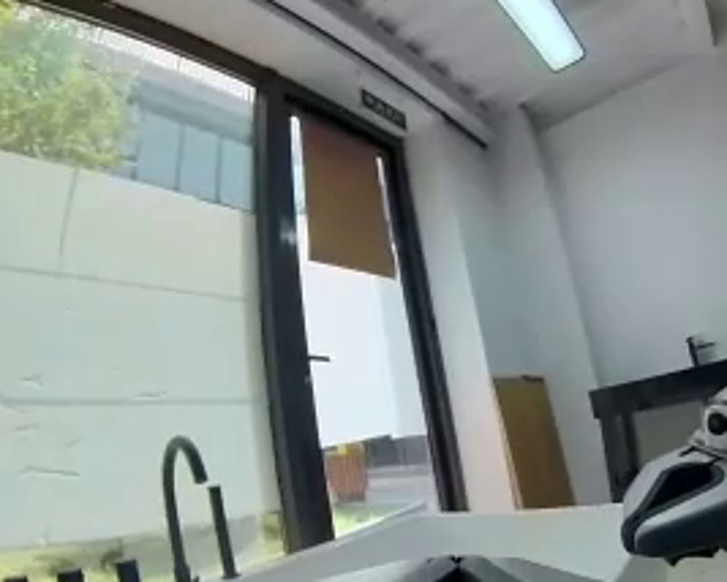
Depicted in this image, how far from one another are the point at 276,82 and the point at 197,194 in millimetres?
819

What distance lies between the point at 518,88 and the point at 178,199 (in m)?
2.200

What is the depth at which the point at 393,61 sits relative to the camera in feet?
6.883

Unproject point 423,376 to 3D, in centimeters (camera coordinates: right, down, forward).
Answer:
(29.6, 43.0, 200.9)

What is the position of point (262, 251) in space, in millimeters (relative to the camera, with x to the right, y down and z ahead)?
(-402, -160, 1657)

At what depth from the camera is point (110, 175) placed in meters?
1.381

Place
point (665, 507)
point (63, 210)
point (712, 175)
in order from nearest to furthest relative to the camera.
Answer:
point (665, 507), point (63, 210), point (712, 175)

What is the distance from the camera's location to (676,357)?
1.797 m

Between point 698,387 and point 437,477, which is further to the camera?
point 437,477

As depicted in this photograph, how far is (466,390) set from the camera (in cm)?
193.8

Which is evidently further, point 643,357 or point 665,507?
point 643,357

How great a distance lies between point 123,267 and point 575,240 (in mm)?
2365

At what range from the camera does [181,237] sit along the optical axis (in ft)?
4.870

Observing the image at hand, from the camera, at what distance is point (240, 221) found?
168.0 centimetres

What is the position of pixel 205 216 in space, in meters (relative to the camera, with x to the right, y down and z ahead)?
(-0.610, -0.293, 1.582)

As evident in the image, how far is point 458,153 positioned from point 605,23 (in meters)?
1.191

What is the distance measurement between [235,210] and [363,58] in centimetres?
109.3

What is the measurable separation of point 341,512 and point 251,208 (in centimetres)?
128.2

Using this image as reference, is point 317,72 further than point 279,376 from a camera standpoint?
Yes

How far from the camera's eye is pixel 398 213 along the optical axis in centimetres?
236.3

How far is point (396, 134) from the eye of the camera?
99.86 inches

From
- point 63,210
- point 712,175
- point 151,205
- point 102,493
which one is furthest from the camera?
point 712,175

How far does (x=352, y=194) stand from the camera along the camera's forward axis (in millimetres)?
2154
